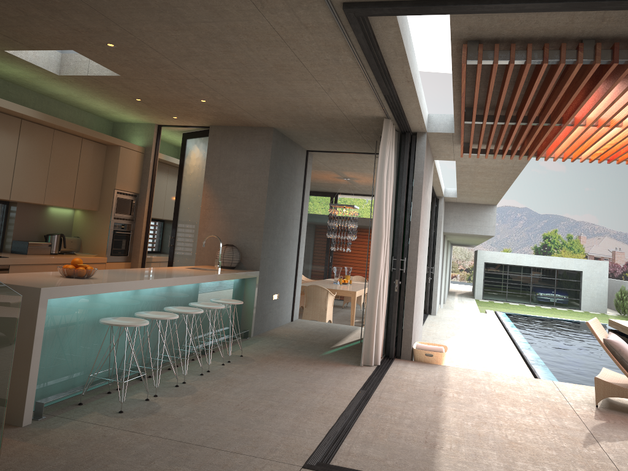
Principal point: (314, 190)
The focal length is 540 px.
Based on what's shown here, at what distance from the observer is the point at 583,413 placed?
17.0 feet

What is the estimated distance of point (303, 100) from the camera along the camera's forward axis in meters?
6.16

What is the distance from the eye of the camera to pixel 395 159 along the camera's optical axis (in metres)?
7.18

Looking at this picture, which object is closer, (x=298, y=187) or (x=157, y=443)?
(x=157, y=443)

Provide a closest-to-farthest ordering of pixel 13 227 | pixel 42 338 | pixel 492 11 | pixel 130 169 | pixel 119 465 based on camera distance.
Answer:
pixel 119 465
pixel 492 11
pixel 42 338
pixel 13 227
pixel 130 169

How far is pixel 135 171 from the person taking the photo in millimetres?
8068

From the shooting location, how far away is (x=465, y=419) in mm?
4638

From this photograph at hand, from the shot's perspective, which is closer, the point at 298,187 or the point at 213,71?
the point at 213,71

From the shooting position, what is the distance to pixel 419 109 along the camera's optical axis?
6086 millimetres

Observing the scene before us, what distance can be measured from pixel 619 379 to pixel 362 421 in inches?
125

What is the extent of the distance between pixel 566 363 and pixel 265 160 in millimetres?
6309

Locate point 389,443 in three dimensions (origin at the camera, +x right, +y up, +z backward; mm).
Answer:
(544, -1822, -3892)

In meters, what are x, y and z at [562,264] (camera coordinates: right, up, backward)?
(13.67, -4.11, -29.86)

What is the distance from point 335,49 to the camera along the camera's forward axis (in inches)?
175

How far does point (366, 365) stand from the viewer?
627 centimetres

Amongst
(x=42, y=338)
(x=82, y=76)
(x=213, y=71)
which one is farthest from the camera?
(x=82, y=76)

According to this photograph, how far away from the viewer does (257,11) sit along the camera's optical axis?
384 cm

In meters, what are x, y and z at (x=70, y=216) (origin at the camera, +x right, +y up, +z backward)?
(-3.45, -0.38, -7.69)

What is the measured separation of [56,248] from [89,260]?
0.44 meters

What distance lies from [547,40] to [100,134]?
566cm

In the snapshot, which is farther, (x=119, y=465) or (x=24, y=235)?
(x=24, y=235)

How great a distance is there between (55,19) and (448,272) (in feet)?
85.6

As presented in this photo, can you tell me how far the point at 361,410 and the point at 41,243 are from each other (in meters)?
4.63
